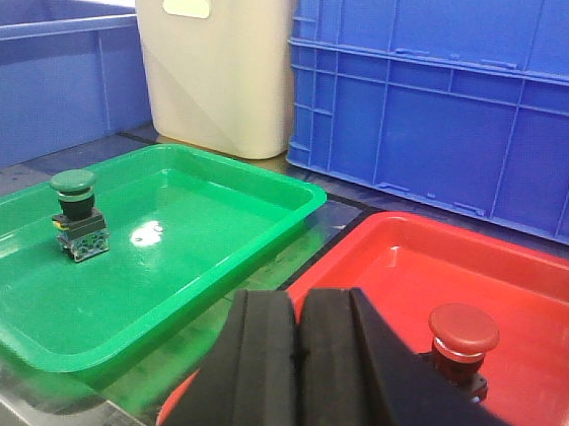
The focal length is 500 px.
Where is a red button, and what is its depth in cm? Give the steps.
Pixel: (467, 333)
Edge pixels: (433, 332), (498, 332)
Size in the image = 498 − 433 = 65 px
True size ≈ 3.4 cm
Depth = focal length × true size / size in the image = 500 × 3.4 / 65 = 26.2 cm
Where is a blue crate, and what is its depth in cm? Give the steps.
Pixel: (514, 150)
Edge pixels: (446, 208), (469, 68)
Size in the image = √((469 − 446)² + (208 − 68)²) = 142 px
True size ≈ 15.6 cm
Depth = focal length × true size / size in the image = 500 × 15.6 / 142 = 54.9 cm
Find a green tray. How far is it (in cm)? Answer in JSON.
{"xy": [66, 314], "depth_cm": 38.6}
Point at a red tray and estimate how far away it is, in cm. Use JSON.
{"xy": [553, 371], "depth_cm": 35.1}
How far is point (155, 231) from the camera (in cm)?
50.4
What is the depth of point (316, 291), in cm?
11.2
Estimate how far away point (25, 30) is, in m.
0.589
